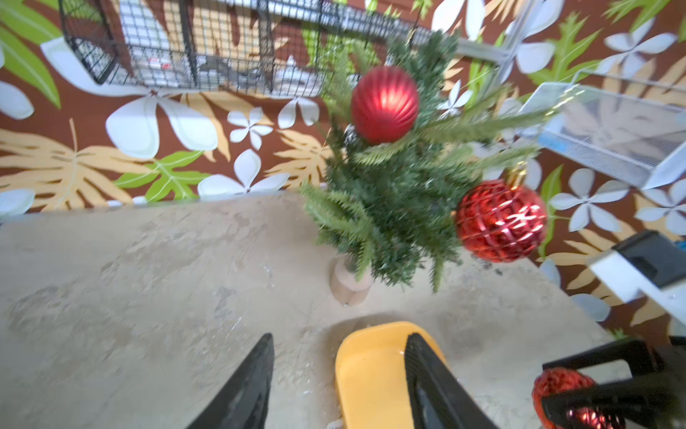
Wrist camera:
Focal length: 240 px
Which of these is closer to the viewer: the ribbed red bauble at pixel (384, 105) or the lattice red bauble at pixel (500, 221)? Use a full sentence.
In the depth comparison of the ribbed red bauble at pixel (384, 105) and the lattice red bauble at pixel (500, 221), the closer one is the lattice red bauble.

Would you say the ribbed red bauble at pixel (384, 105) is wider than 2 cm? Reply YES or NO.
YES

